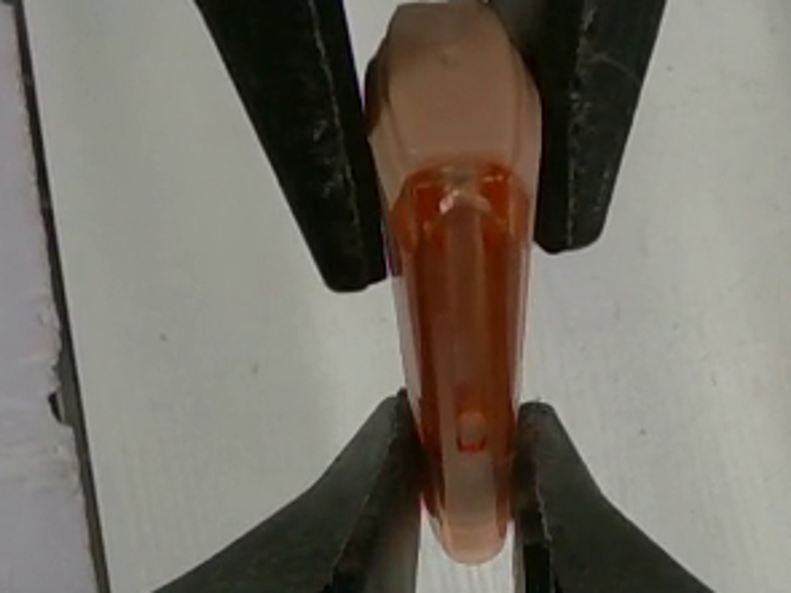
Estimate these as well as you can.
A gripper closing on the orange marker at (451,100) needs an opening of about 1.2 cm.
Looking through the camera, the orange marker at (451,100) is about 8.7 cm away.
